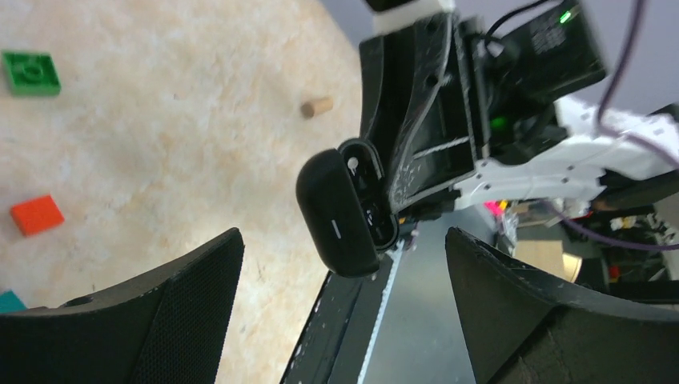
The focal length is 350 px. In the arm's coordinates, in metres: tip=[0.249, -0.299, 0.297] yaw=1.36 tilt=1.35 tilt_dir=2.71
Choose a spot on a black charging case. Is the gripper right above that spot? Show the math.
Black charging case: at (340, 213)
Spot straight below the gripper: (322, 243)
Offset right in the picture ~ 0.002 m
Offset up in the picture ~ 0.013 m
Picture right, in the arm's axes = (cos(yaw), sin(yaw)) = (cos(1.36), sin(1.36)) = (0.209, 0.978)
Picture up, in the arm's axes = (-sin(yaw), cos(yaw)) = (-0.978, 0.209)
Move = offset right * picture right + offset up * picture up = 0.002 * (0.209, 0.978) + 0.013 * (-0.978, 0.209) = (-0.012, 0.005) m
Target = tip + move = (0.249, -0.299) + (-0.012, 0.005) = (0.237, -0.294) m
Distance to move = sqrt((-0.012)**2 + 0.005**2) = 0.013 m
Lined up (within 0.02 m)? 0.013 < 0.02, so yes
